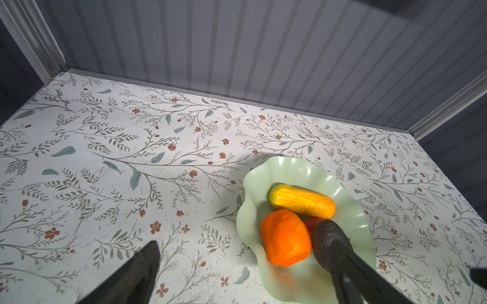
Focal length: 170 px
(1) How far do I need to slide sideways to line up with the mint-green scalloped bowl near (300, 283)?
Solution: 81 mm to the right
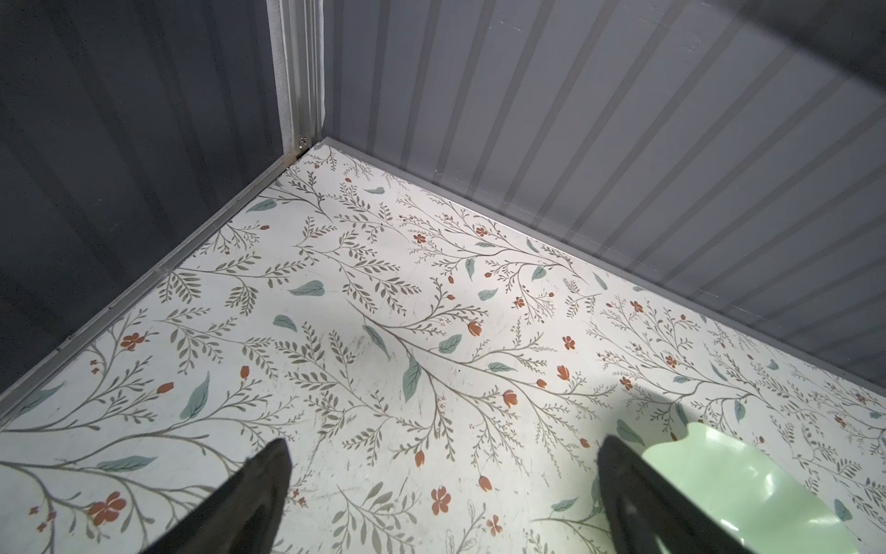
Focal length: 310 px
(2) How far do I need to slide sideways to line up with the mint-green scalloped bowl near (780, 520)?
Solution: 290 mm to the right
